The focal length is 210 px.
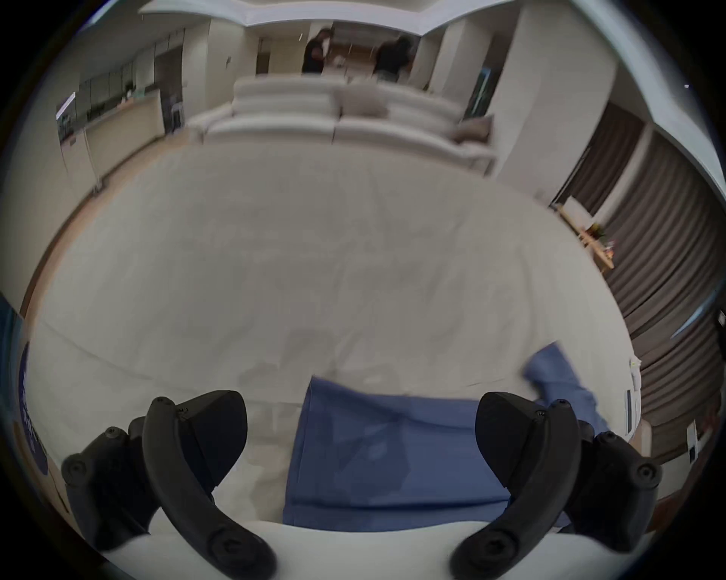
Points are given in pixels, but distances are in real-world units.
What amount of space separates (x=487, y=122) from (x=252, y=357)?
7.499 ft

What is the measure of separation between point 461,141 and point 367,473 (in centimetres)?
224.2

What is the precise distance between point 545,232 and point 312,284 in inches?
29.28

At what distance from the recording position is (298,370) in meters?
0.195

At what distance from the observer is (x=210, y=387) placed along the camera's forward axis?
0.164 metres

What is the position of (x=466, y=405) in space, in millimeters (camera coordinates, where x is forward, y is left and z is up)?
(196, -113, -125)

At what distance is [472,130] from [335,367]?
2121 millimetres

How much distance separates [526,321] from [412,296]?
209 mm

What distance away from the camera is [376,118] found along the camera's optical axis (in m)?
1.530

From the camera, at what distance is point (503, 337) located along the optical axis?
0.257m

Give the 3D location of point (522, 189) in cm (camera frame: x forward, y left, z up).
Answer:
(148.4, -146.6, 93.7)

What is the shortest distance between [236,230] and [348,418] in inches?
11.96

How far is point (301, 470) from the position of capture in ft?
0.455

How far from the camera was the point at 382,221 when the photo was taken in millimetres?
356

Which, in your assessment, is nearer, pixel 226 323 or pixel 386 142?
pixel 226 323

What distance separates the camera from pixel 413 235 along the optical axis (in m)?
0.347

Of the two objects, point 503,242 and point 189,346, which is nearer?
point 189,346

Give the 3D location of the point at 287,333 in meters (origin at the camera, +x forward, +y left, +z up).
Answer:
(0.215, 0.079, -0.045)

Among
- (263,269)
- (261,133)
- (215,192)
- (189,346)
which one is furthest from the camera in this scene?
(261,133)

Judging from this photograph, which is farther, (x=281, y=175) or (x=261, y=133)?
(x=261, y=133)

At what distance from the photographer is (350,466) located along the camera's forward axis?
0.148 metres

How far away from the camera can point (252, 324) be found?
21.2cm

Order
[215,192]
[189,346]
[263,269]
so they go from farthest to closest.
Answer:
[215,192] → [263,269] → [189,346]
